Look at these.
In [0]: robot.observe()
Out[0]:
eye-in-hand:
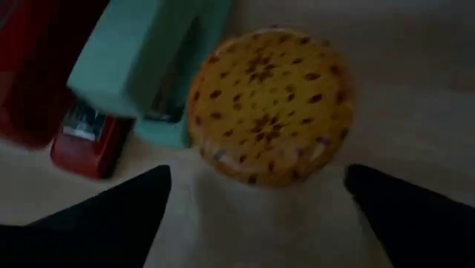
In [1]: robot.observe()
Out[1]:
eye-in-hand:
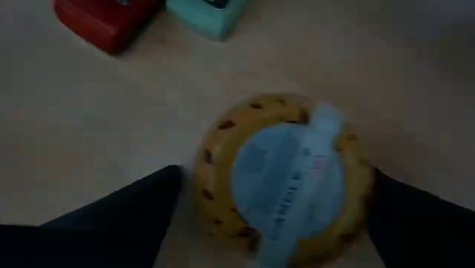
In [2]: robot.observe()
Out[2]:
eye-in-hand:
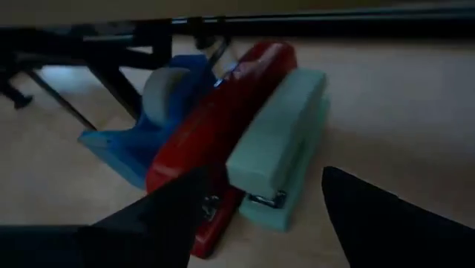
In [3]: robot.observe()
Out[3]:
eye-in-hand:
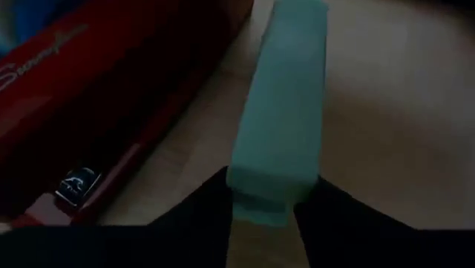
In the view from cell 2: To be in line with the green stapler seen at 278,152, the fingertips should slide 1 cm to the right.
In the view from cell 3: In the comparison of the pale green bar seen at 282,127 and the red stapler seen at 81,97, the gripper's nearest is the pale green bar.
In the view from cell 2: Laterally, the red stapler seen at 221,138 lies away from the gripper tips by 2 cm to the left.
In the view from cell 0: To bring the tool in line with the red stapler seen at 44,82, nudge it left.
